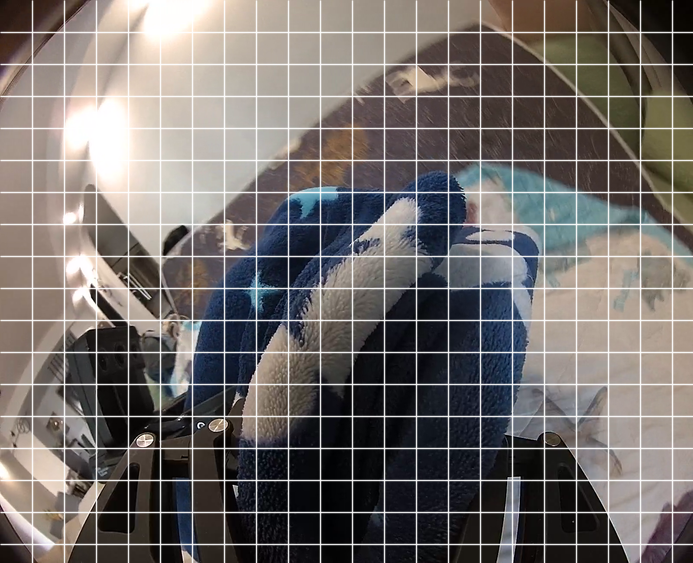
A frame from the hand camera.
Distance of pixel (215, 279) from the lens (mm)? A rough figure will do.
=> 1064
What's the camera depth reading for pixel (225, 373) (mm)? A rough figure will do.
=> 145
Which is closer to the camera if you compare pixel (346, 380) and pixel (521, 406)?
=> pixel (346, 380)
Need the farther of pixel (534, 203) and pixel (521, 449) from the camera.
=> pixel (534, 203)
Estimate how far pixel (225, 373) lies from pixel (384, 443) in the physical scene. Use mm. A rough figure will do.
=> 116
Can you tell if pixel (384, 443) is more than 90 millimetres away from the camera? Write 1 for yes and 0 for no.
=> 0
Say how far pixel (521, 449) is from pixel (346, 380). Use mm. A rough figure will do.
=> 65
